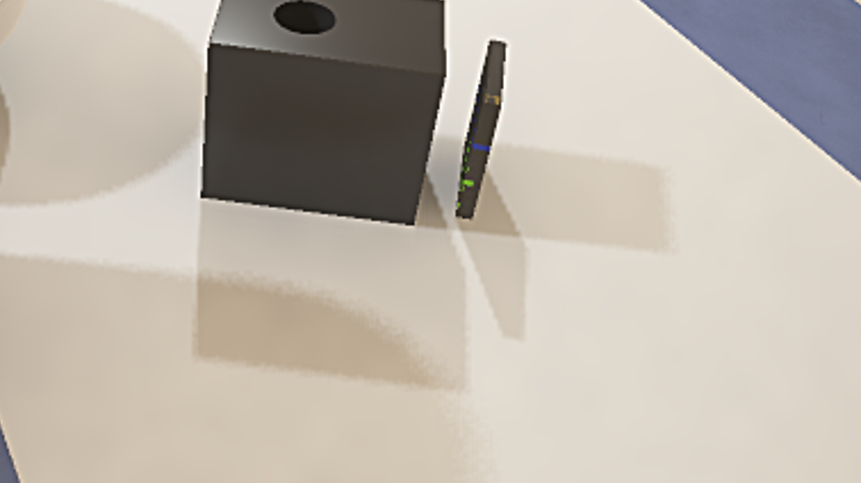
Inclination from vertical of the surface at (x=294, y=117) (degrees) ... 0°
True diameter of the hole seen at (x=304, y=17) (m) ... 0.022m
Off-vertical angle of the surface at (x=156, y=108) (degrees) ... 90°
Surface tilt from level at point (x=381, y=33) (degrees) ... 0°
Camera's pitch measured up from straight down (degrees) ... 48°
